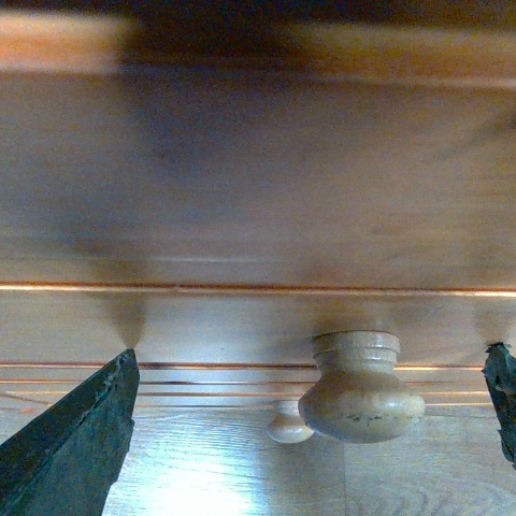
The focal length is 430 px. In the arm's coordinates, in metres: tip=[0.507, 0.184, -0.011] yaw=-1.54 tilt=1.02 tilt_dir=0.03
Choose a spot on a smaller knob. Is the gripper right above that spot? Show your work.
Smaller knob: at (289, 429)
Going straight down, the gripper lands at: (303, 359)
Offset right in the picture ≈ 0.005 m, after correcting for the viewing angle (in raw pixels, the point is left of the landing spot)
Offset up in the picture ≈ 0.002 m
Picture right, in the arm's axes = (cos(yaw), sin(yaw)) = (cos(-1.54), sin(-1.54)) = (0.031, -1.000)
Picture up, in the arm's axes = (-sin(yaw), cos(yaw)) = (1.000, 0.031)
Move = offset right × picture right + offset up × picture up = 0.005 × (0.031, -1.000) + 0.002 × (1.000, 0.031) = (0.002, -0.005) m
New position = tip + move = (0.507, 0.184) + (0.002, -0.005) = (0.509, 0.179) m
Length of the move = √(0.002² + (-0.005)²) = 0.005 m
Lined up (within 0.02 m)? 0.005 < 0.02, so yes
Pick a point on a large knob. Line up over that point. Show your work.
Large knob: at (360, 388)
Going straight down, the gripper lands at: (303, 359)
Offset right in the picture ≈ 0.009 m
Offset up in the picture ≈ -0.010 m
Picture right, in the arm's axes = (cos(yaw), sin(yaw)) = (cos(-1.54), sin(-1.54)) = (0.031, -1.000)
Picture up, in the arm's axes = (-sin(yaw), cos(yaw)) = (1.000, 0.031)
Move = offset right × picture right + offset up × picture up = 0.009 × (0.031, -1.000) + (-0.010) × (1.000, 0.031) = (-0.010, -0.009) m
New position = tip + move = (0.507, 0.184) + (-0.010, -0.009) = (0.497, 0.175) m
Length of the move = √((-0.010)² + (-0.009)²) = 0.013 m
Lined up to begin with (within 0.02 m)? 0.013 < 0.02, so yes
